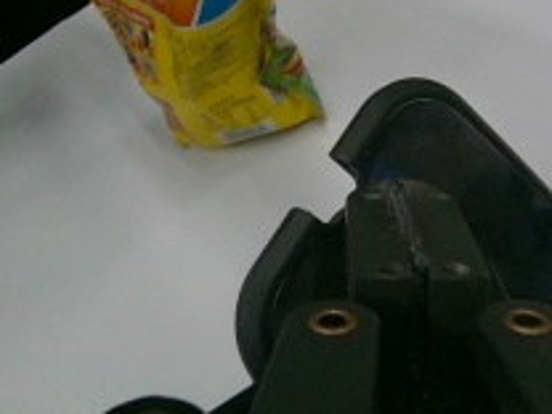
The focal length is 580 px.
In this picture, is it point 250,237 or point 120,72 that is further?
point 120,72

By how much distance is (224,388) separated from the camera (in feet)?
0.86

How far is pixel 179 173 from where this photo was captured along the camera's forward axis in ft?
1.15

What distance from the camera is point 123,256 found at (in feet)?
1.09

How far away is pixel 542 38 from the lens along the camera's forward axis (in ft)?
0.98

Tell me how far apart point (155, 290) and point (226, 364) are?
6.4 centimetres

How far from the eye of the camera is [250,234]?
0.30 meters

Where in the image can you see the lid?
(505, 187)

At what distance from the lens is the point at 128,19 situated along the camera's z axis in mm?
283

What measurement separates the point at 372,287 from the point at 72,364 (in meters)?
0.26

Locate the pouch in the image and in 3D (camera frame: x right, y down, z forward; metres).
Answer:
(189, 30), at (-0.037, -0.078, 0.259)

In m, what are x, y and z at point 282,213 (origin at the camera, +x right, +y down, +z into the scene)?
(0.004, 0.003, 0.303)

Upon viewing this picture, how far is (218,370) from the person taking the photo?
10.62 inches

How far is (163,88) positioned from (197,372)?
14.2 cm

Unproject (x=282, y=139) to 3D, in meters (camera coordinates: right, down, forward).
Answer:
(0.005, -0.039, 0.333)

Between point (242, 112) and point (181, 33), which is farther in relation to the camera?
point (242, 112)

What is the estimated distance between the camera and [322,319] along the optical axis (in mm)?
74

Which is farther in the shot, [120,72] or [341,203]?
[120,72]

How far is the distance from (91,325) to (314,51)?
20.6cm
